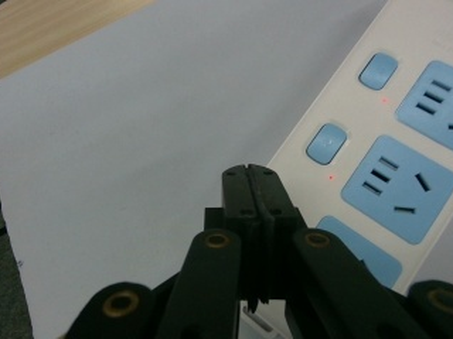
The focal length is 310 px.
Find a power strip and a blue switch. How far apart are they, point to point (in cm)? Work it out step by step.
Power strip: at (380, 160), depth ≈ 12.6 cm
Blue switch: at (381, 67), depth ≈ 13.7 cm
Gap across the image ≈ 4.3 cm
Depth gap = 13.7 - 12.6 = 1.1 cm
Distance = √(gap across the image² + depth gap²) = √(4.3² + 1.1²) = 4.4 cm
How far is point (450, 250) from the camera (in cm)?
14.0
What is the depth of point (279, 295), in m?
0.08
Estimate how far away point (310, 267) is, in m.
0.06
